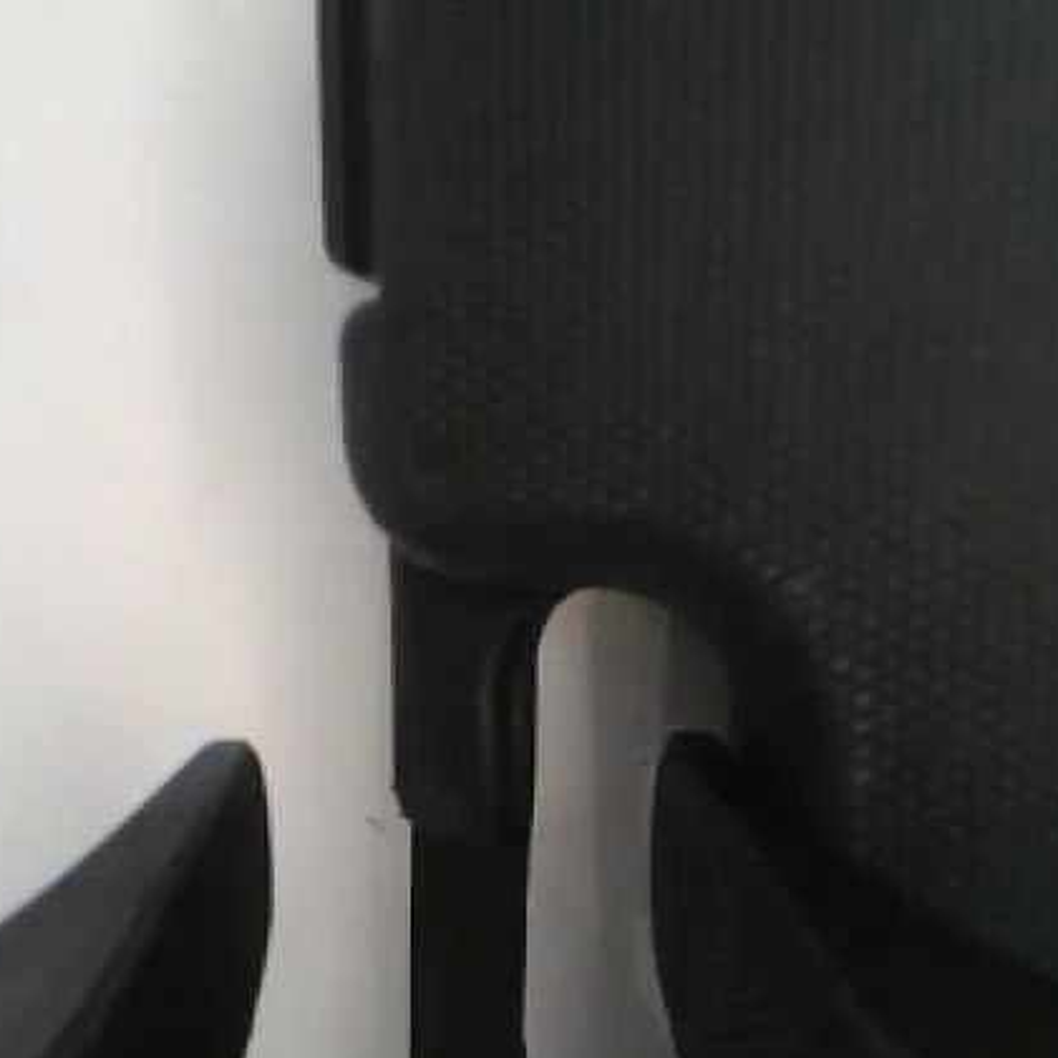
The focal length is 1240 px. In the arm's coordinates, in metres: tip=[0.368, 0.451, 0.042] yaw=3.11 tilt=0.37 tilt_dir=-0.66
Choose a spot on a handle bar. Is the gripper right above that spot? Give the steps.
Handle bar: at (459, 986)
Spot straight below the gripper: (503, 838)
Error right in the picture ≈ -0.006 m
Error up in the picture ≈ -0.021 m
Picture right, in the arm's axes = (cos(yaw), sin(yaw)) = (cos(3.11), sin(3.11)) = (-1.000, 0.032)
Picture up, in the arm's axes = (-sin(yaw), cos(yaw)) = (-0.032, -1.000)
Move = error right × picture right + error up × picture up = -0.006 × (-1.000, 0.032) + (-0.021) × (-0.032, -1.000) = (0.007, 0.021) m
Target = tip + move = (0.368, 0.451) + (0.007, 0.021) = (0.375, 0.472) m
Distance to move = √(0.007² + 0.021²) = 0.022 m
Lined up (within 0.02 m)? 0.022 ≥ 0.02, so no
